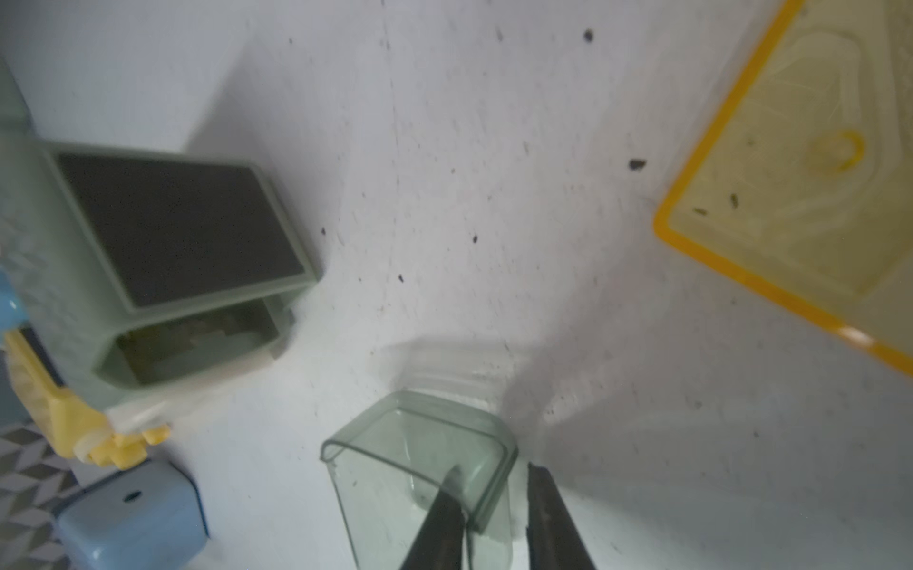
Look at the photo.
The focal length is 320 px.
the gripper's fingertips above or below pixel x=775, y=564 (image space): above
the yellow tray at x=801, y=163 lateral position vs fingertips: 55 mm to the right
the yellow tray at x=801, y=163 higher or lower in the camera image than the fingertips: higher
